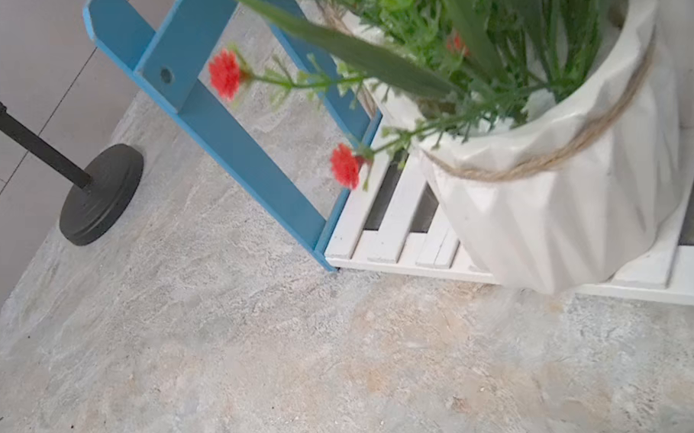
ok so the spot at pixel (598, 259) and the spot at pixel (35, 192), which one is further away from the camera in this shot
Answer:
Probably the spot at pixel (35, 192).
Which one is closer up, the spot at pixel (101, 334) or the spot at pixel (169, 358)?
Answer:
Going with the spot at pixel (169, 358).
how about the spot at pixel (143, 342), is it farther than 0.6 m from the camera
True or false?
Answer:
False.
